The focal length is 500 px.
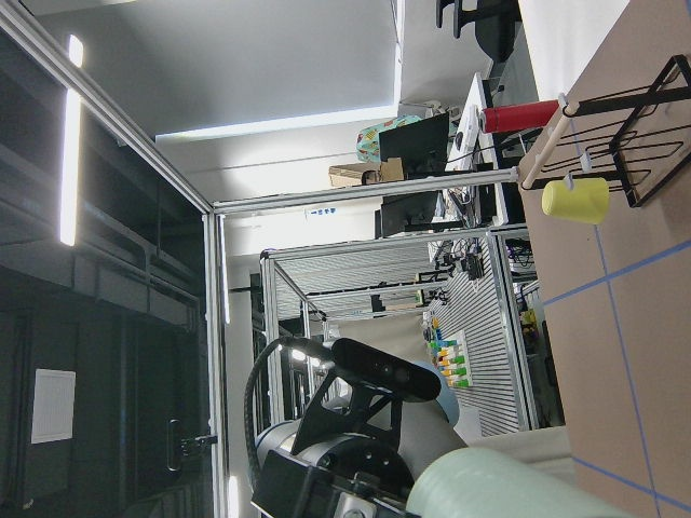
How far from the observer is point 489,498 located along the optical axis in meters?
0.159

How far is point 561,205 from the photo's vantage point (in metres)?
0.796

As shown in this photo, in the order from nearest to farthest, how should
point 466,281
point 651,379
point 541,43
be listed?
point 651,379 < point 541,43 < point 466,281

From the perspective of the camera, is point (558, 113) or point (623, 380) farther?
point (558, 113)

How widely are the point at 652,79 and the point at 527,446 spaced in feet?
4.361

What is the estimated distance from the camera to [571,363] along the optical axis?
4.025ft

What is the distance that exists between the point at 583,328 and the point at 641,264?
31.1 centimetres

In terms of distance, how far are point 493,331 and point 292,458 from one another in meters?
2.034

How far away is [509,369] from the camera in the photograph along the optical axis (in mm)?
1989

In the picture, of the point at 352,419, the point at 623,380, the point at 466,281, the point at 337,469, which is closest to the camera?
the point at 337,469

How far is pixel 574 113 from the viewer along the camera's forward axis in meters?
0.661

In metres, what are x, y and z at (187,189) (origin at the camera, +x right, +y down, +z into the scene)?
(-0.429, -0.184, 1.350)

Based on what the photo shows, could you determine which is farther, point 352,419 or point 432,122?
point 432,122

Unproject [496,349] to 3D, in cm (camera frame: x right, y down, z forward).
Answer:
(64.8, 39.7, 214.7)

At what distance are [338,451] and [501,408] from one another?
2.068 m

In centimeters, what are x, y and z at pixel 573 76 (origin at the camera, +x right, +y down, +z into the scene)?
(57.2, -45.5, 124.8)

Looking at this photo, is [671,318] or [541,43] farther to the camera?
[541,43]

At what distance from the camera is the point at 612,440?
1048mm

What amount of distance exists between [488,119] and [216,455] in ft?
3.867

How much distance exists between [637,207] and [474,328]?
5.669ft

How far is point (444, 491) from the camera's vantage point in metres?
0.180

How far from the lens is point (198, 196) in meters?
1.416

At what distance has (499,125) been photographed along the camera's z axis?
1.310 metres
